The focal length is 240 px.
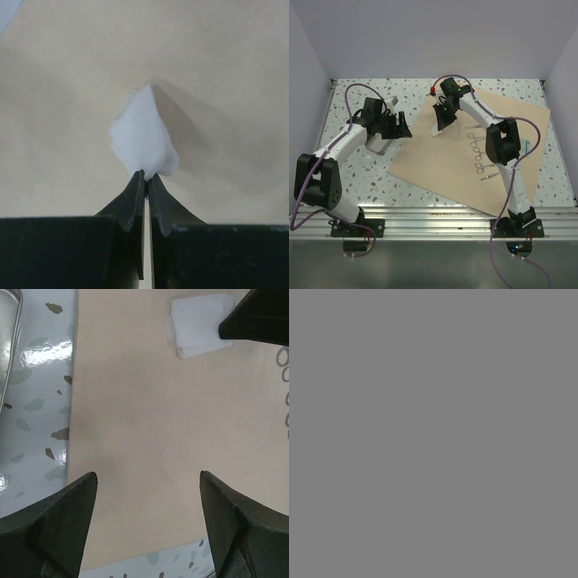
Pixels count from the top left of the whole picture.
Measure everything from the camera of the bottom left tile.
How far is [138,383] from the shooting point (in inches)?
9.67

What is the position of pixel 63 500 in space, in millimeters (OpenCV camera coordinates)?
(-33, 28, 99)

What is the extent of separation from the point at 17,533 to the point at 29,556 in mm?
11

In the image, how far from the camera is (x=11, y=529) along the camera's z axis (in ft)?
0.224

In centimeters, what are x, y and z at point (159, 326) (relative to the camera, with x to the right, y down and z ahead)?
(1.6, -11.2, 24.4)

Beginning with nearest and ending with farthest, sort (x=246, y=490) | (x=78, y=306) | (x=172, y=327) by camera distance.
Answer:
(x=78, y=306)
(x=172, y=327)
(x=246, y=490)

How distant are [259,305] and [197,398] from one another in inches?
4.62

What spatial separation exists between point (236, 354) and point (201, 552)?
287mm

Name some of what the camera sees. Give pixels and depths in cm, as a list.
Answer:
- wrap sheet [145,409]: 25.5 cm

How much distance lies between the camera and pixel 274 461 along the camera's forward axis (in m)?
0.380

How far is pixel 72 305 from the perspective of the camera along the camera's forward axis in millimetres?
209

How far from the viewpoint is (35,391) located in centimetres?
21.0

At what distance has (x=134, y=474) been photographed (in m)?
0.263

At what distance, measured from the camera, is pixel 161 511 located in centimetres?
29.1

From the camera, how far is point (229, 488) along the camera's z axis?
0.349ft

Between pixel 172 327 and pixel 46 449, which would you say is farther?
pixel 172 327

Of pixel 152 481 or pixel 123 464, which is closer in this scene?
pixel 123 464

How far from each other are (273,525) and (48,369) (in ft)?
0.680
